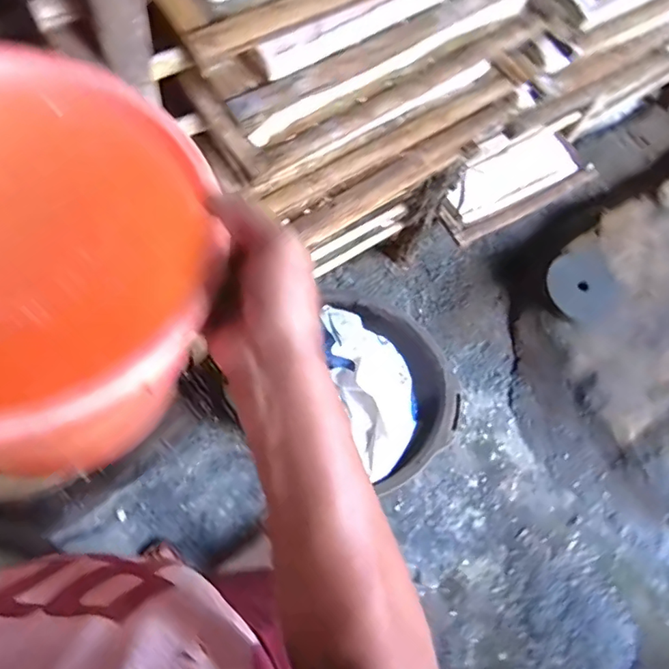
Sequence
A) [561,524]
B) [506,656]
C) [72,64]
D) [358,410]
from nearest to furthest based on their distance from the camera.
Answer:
[72,64] → [358,410] → [506,656] → [561,524]

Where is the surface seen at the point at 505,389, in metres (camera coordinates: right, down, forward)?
(0.484, 0.156, 1.520)

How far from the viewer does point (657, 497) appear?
55.30 inches

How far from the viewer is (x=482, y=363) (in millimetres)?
1540

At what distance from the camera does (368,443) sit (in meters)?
1.175

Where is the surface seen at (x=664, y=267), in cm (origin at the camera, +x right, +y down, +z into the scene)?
(97.3, -19.8, 158.4)

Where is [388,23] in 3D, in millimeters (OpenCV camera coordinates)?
(70, -399, 690)

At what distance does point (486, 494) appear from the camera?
4.658 ft

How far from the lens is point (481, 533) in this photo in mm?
1385

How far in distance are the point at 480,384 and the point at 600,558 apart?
0.530 metres

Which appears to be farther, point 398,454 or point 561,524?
point 561,524

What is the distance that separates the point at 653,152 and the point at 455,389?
1290 mm

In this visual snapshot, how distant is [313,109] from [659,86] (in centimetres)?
165.1

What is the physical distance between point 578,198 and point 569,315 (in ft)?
1.576

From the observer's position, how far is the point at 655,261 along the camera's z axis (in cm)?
159.5

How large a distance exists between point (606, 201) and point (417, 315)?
30.02 inches

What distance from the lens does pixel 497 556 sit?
1.365m

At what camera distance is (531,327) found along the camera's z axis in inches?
61.07

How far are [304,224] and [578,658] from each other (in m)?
1.204

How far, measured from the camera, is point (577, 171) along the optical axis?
62.88 inches

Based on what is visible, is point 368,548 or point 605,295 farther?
point 605,295

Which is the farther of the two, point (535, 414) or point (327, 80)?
point (535, 414)

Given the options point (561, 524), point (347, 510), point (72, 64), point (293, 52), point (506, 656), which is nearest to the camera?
point (347, 510)
